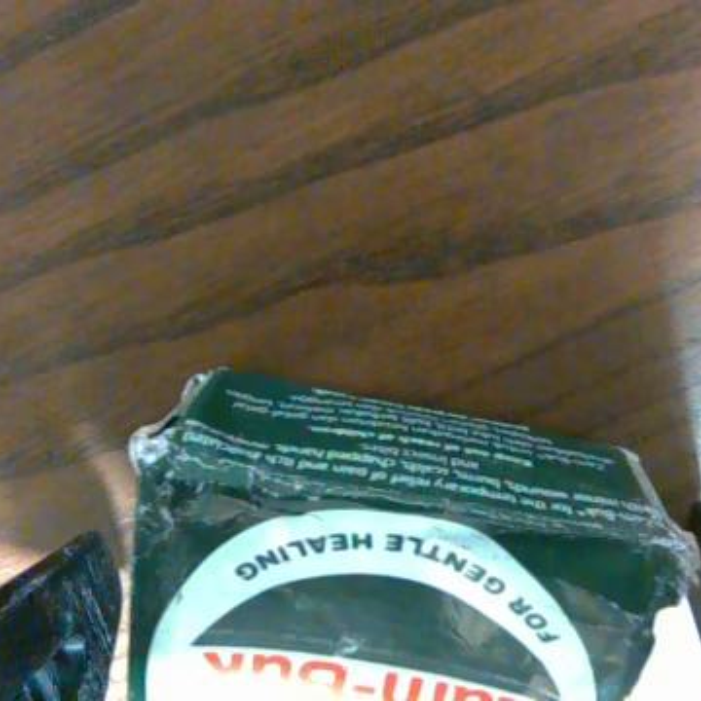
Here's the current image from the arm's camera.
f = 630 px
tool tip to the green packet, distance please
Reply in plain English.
From the fingertips, the distance to the green packet comes to 2.8 centimeters.

